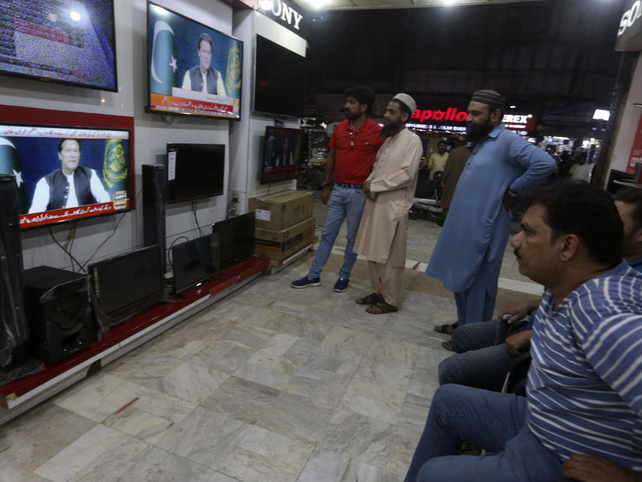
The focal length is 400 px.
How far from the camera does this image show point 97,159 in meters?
2.47

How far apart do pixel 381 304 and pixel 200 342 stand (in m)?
1.59

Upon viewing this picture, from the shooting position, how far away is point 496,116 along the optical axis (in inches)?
103

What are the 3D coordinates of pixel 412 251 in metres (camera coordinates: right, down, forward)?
(1.26, 0.15, 5.62)

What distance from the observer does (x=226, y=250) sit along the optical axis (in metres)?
3.65

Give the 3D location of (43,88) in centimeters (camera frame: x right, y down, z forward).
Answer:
(-156, -85, 221)

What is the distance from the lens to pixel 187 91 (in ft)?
10.4

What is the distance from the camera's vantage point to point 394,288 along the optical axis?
11.6 ft

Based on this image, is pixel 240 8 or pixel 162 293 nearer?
pixel 162 293

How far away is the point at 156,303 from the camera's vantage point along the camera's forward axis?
2.84m

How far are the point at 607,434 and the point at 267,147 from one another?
154 inches

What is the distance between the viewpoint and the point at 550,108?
45.8 feet

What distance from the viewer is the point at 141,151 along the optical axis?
3008 mm

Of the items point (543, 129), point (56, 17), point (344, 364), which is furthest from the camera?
point (543, 129)

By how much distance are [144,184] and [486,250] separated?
7.98ft

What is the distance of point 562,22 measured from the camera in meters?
13.0

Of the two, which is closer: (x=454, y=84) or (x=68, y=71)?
(x=68, y=71)

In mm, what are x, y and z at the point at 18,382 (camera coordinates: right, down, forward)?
(-1401, 656, 1819)

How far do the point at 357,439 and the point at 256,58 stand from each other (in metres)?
3.53

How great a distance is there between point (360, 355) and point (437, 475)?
67.3 inches

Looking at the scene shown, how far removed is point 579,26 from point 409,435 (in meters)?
15.3

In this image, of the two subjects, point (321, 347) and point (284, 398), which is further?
point (321, 347)

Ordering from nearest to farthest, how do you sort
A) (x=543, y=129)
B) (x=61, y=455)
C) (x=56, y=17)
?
(x=61, y=455) < (x=56, y=17) < (x=543, y=129)
